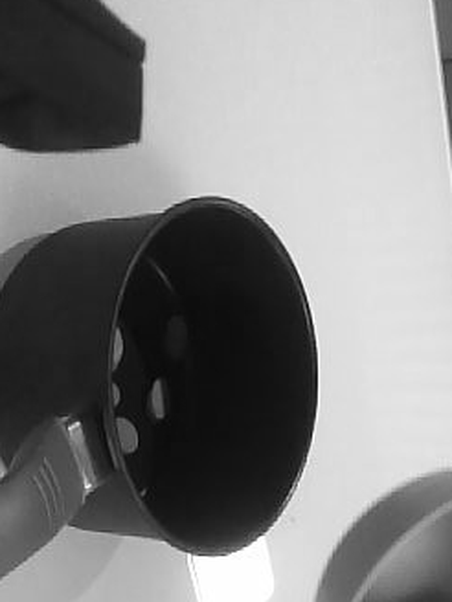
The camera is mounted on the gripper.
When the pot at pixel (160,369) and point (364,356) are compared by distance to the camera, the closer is the pot at pixel (160,369).
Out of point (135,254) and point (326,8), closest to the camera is point (135,254).
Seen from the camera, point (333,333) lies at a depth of 0.697 m.
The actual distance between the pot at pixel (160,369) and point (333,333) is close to 0.218 m.
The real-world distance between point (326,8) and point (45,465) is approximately 0.485 m.
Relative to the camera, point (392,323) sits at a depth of 0.783 m.
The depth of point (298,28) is 0.671 m.
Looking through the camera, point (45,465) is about 0.334 m away.
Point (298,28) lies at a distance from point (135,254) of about 0.346 m.
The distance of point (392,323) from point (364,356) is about 0.060 m.
